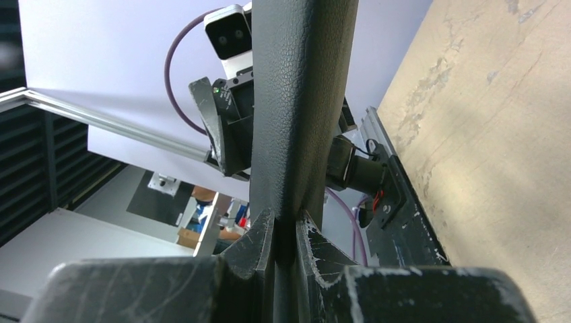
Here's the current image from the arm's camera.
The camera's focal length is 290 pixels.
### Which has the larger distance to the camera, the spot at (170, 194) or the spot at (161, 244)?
The spot at (161, 244).

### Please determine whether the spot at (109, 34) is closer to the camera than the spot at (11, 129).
Yes.

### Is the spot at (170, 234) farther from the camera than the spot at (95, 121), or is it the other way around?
The spot at (170, 234).

